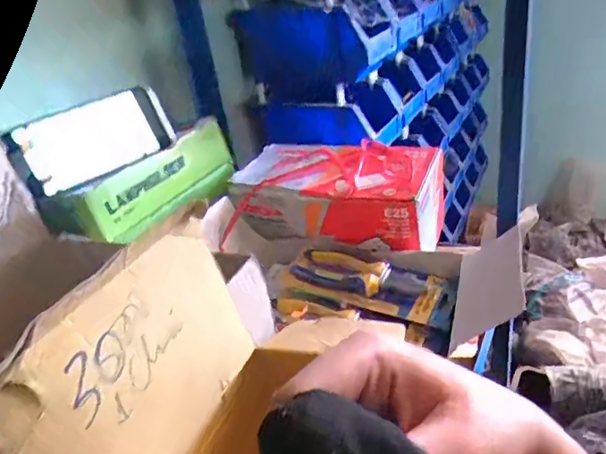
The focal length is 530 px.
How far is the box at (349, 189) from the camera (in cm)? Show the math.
Edges: (228, 181), (444, 201)
Actual size: about 29.0 cm
Size in pixels = sqrt((444 - 228)^2 + (201 - 181)^2) = 217 px
Distance from the camera = focal length * actual size / size in pixels = 530 * 29.0 / 217 = 70.8 cm
